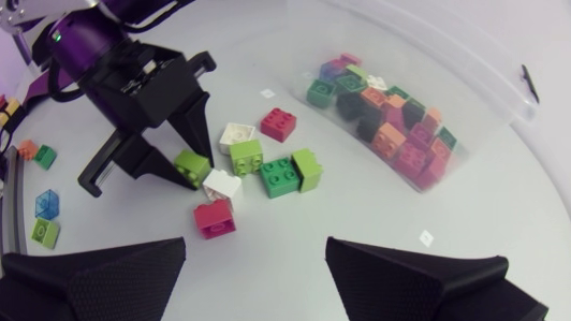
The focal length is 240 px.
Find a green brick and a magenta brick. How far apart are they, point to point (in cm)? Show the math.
Green brick: at (245, 150), depth: about 24.1 cm
Magenta brick: at (410, 162), depth: about 23.2 cm
Offset in the image plane: about 18.1 cm
Depth offset = 24.1 - 23.2 = 0.9 cm
Distance = sqrt(offset in the image plane^2 + depth offset^2) = sqrt(18.1^2 + 0.9^2) = 18.1 cm
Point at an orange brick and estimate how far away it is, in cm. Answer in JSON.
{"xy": [389, 140], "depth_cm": 24.0}
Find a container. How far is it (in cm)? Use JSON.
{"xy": [403, 73], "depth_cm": 17.2}
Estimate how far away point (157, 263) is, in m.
0.066
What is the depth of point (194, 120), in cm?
20.8
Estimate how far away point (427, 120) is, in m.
0.181
